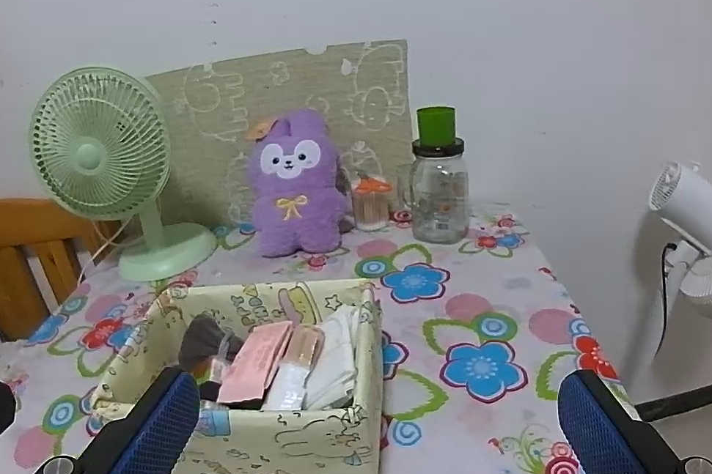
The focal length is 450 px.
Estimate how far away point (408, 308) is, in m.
0.50
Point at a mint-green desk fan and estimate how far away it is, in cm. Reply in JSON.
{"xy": [97, 135], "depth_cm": 47.0}
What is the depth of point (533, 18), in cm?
62.0
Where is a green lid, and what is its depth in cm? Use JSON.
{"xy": [436, 122], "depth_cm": 56.6}
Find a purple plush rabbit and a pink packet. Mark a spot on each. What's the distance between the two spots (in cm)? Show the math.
Purple plush rabbit: at (298, 209), depth ≈ 61.7 cm
Pink packet: at (244, 380), depth ≈ 30.5 cm
Difference in the image plane ≈ 14.8 cm
Depth difference = 61.7 − 30.5 = 31.2 cm
Distance = √(difference in the image plane² + depth difference²) = √(14.8² + 31.2²) = 34.5 cm
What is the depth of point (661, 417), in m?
1.07
